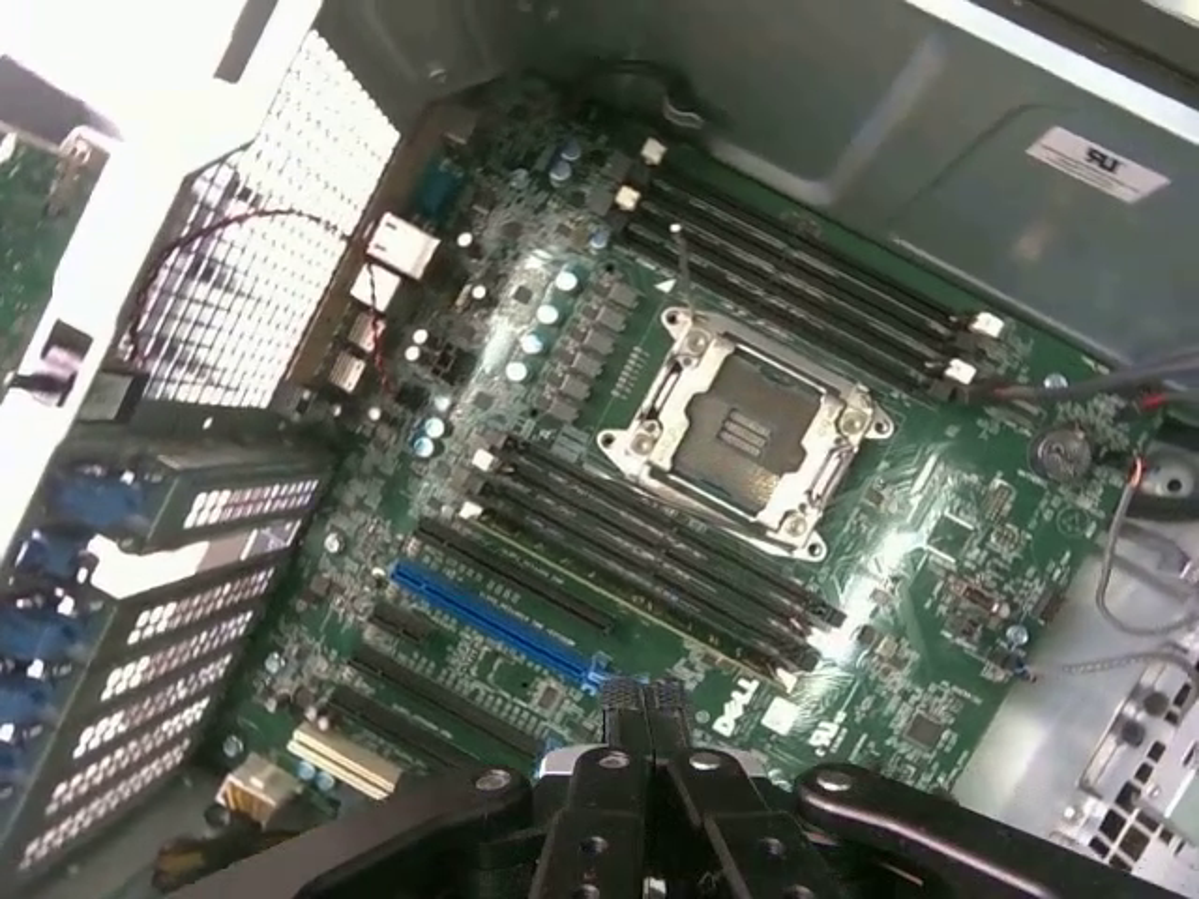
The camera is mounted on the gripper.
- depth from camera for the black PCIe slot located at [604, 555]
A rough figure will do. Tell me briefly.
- Depth: 0.30 m.
